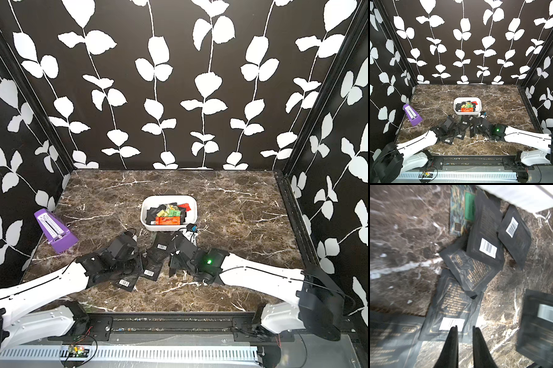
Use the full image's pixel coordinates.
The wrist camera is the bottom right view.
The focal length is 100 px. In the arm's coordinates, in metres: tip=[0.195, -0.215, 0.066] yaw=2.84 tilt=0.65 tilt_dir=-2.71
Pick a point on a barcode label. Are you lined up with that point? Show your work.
Barcode label: pixel (447, 322)
Going straight down, the gripper lands at: (449, 311)
Error right in the picture ≈ -0.002 m
Error up in the picture ≈ -0.014 m
Picture right, in the arm's axes = (cos(yaw), sin(yaw)) = (cos(2.84), sin(2.84)) = (-0.955, 0.297)
Picture up, in the arm's axes = (-sin(yaw), cos(yaw)) = (-0.297, -0.955)
Move = error right * picture right + error up * picture up = -0.002 * (-0.955, 0.297) + (-0.014) * (-0.297, -0.955) = (0.006, 0.013) m
Target = tip + move = (0.195, -0.215) + (0.006, 0.013) = (0.201, -0.202) m
Distance to move = sqrt(0.006^2 + 0.013^2) = 0.014 m
Lined up (within 0.02 m)? 0.014 < 0.02, so yes
